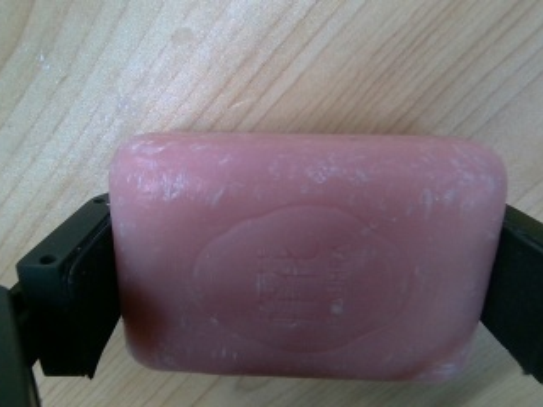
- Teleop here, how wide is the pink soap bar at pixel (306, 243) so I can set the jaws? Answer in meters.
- around 0.045 m
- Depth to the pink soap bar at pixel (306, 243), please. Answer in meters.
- around 0.062 m
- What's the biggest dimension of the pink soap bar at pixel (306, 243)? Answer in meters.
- around 0.067 m
